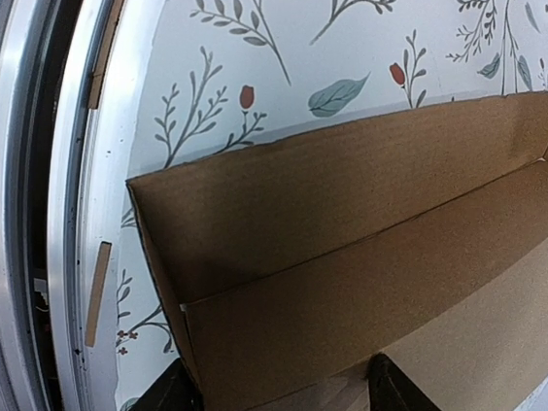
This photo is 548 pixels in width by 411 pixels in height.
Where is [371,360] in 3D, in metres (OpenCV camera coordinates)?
(0.030, 0.049, 0.093)

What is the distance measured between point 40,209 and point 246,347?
0.345 feet

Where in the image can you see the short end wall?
(163,283)

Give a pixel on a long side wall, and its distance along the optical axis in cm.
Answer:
(353, 186), 13.8 cm

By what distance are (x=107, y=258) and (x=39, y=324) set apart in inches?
2.36

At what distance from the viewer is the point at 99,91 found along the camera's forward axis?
0.391 ft

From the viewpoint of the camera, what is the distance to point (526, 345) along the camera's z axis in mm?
129

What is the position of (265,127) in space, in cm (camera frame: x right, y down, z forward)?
(-0.3, -2.9, 12.3)

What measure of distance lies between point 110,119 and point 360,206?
11.2 centimetres

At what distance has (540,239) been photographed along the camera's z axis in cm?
11.7

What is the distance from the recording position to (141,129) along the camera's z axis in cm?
10.8

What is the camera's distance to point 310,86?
12.3 cm

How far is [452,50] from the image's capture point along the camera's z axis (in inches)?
5.52

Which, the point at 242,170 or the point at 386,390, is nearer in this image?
the point at 386,390

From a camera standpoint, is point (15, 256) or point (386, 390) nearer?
point (386, 390)

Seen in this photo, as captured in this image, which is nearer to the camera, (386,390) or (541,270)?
(386,390)

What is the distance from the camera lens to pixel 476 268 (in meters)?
0.11

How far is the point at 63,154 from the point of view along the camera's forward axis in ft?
0.38

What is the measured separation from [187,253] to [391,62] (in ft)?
0.39
